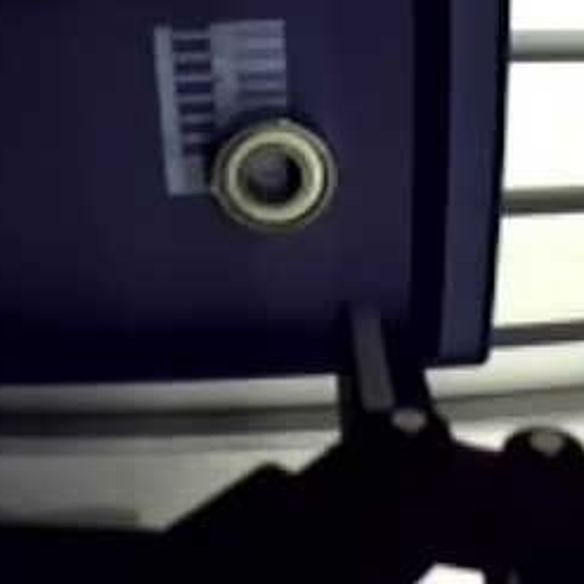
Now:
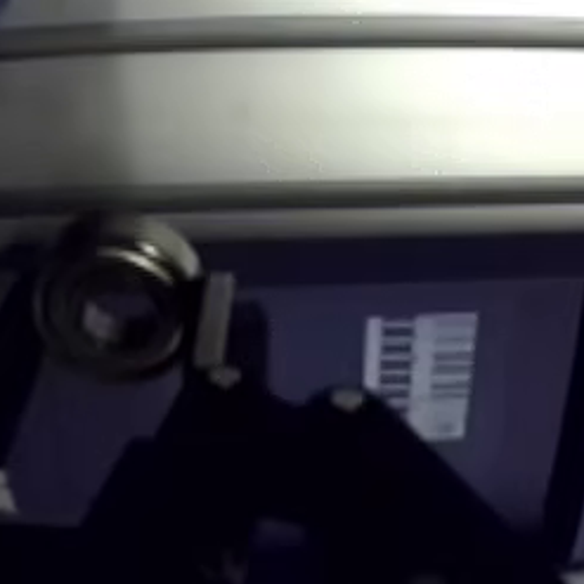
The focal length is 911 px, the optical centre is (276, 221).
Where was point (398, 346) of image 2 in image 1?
[194, 64]
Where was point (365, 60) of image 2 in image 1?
out of view
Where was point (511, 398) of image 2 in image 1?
[342, 135]
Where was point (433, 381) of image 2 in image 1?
[242, 109]
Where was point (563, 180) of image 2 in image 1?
out of view
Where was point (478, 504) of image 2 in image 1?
on the gripper
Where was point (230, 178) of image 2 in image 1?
out of view
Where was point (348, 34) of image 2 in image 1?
out of view
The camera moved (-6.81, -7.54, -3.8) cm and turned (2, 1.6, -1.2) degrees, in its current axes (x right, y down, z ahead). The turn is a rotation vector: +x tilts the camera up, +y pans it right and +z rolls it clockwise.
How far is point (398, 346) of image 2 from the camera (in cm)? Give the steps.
In image 1: (194, 64)
Lens distortion: small
With the camera's turn undone = (194, 64) rotated by (-2, -1.6, 1.2) degrees = (172, 94)
Disparity in y = 94 - 346 = -252 px
Pixels from centre = 94 - 221 = -127 px
Depth = (focal length * move down - pixels from centre * move ahead) / disparity = (911 * (-7.54) - (-127) * (-3.8)) / (-252) = (-6868.94 - 482.6) / (-252) = -7351.54 / (-252) = 29.2 cm
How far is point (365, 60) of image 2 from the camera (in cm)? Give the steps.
In image 1: out of view, so can't triangulate
Depth ~ 25.5 cm
